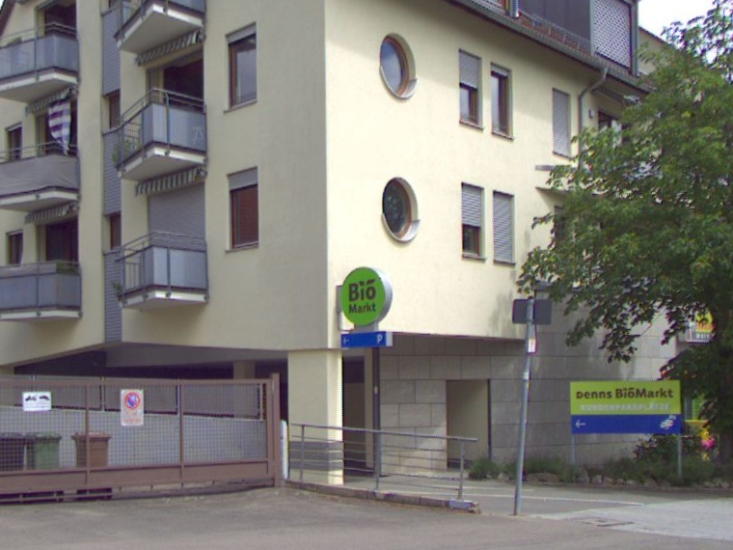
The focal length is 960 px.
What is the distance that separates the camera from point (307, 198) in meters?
18.1

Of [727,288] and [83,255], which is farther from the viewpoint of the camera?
[83,255]

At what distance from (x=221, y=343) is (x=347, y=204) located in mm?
3767

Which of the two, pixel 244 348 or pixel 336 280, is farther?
pixel 244 348

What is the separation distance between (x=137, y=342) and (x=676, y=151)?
42.3ft

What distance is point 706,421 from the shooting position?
21.8 meters

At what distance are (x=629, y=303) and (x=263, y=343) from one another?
34.7 ft

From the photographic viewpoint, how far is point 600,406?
2006 cm

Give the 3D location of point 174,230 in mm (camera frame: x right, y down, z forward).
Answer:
(-4129, -955, 20455)

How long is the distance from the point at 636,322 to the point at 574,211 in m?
4.57

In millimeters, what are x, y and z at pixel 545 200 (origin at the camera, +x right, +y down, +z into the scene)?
(4068, -1626, 23972)

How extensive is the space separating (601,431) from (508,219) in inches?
219

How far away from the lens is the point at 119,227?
22.6m

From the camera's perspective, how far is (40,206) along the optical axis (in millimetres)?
23530

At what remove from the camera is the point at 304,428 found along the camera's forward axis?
17.9 meters

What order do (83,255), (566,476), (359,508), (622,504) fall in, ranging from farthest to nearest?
1. (83,255)
2. (566,476)
3. (622,504)
4. (359,508)

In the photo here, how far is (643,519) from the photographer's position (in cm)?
1315

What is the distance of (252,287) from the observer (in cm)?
1879

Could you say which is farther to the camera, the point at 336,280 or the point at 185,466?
the point at 336,280

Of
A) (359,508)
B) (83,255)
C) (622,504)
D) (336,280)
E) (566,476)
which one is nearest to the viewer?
(359,508)

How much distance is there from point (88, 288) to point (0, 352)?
4409 millimetres

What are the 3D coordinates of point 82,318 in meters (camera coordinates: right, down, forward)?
(-6.81, 0.96, 22.36)

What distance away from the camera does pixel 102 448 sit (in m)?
12.8
